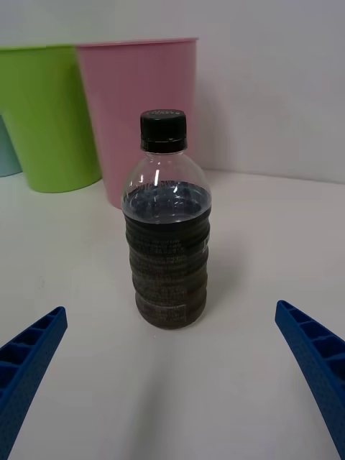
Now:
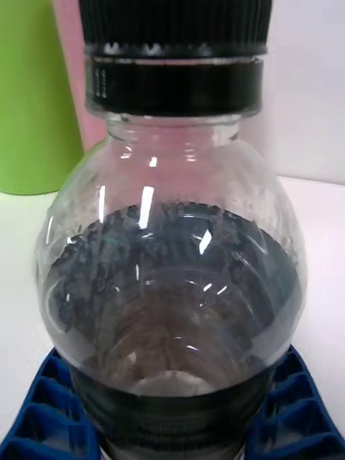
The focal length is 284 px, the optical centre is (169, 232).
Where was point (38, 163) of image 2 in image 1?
[65, 169]
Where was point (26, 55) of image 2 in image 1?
[59, 97]
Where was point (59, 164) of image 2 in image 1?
[79, 169]
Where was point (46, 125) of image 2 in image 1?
[71, 142]
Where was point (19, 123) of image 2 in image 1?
[53, 141]
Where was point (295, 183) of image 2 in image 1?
[252, 177]
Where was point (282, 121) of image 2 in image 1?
[239, 132]
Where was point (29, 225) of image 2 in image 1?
[62, 211]
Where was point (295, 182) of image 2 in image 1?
[252, 176]
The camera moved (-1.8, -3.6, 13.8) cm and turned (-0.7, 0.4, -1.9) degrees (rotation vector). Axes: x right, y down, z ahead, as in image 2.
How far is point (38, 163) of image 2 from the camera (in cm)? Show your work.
Same point in image 1: (65, 169)
Lens distortion: small
Without the rotation = (65, 169) rotated by (0.7, -0.4, 1.9) degrees = (65, 162)
Parallax in x = 65 - 38 = 27 px
Pixels from centre = 65 - 169 = -104 px
Depth = (focal length * move right - pixels from centre * move ahead) / parallax = (284 * (-1.8) - (-104) * 13.8) / 27 = (-511.2 - (-1435.2)) / 27 = 924 / 27 = 34.2 cm
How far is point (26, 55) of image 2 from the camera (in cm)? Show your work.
Same point in image 1: (59, 97)
Lens distortion: small
Without the rotation = (59, 97) rotated by (0.7, -0.4, 1.9) degrees = (61, 89)
Parallax in x = 61 - 26 = 35 px
Pixels from centre = 61 - 169 = -108 px
Depth = (focal length * move right - pixels from centre * move ahead) / parallax = (284 * (-1.8) - (-108) * 13.8) / 35 = (-511.2 - (-1490.4)) / 35 = 979.2 / 35 = 28.0 cm
